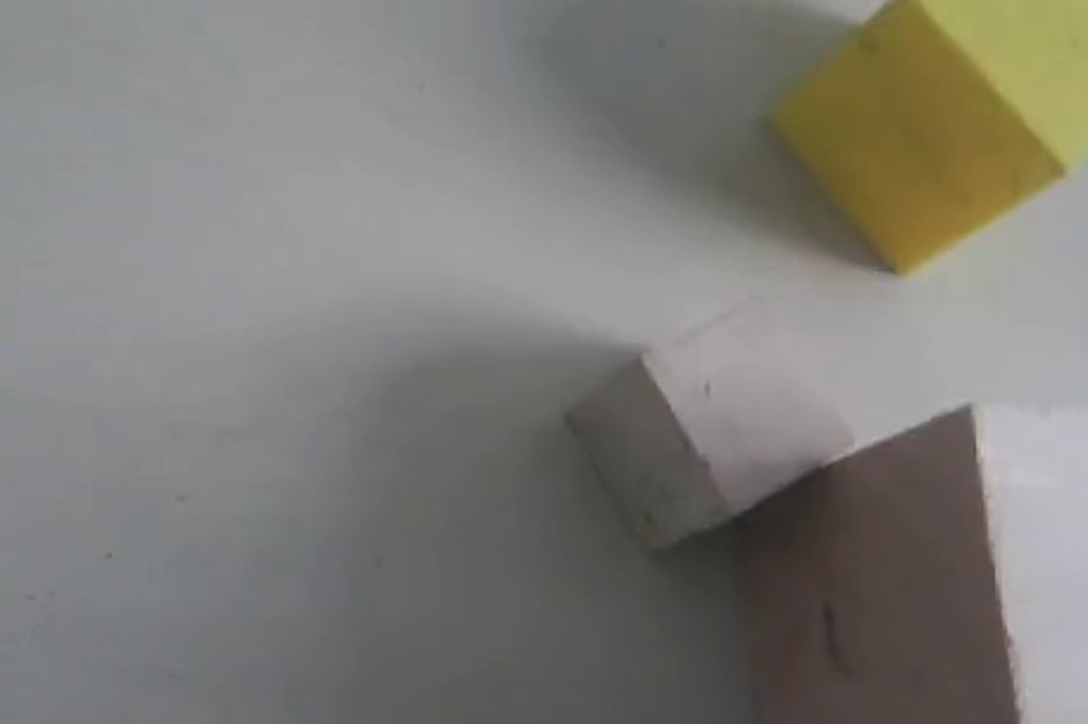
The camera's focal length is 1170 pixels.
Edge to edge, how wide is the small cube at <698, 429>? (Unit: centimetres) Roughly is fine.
About 5 centimetres, judging by the image.
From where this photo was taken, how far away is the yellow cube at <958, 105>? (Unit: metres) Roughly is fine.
The yellow cube at <958, 105> sits about 0.28 metres away.
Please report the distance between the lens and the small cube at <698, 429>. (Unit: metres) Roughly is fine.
Estimated at 0.25 metres.
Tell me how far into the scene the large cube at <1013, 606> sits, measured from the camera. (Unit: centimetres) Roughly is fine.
About 21 centimetres.
